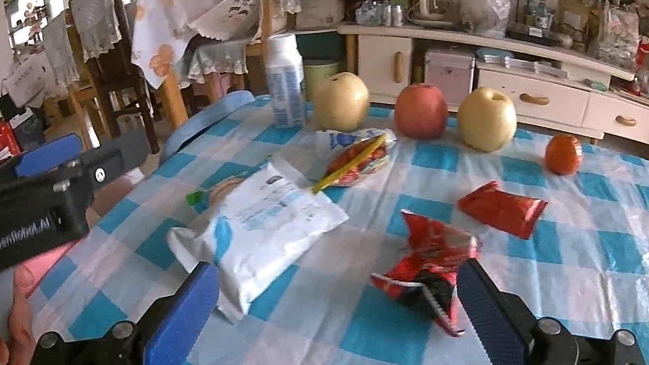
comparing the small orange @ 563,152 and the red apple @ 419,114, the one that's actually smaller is the small orange.
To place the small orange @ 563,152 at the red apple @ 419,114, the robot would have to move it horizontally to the left in the image.
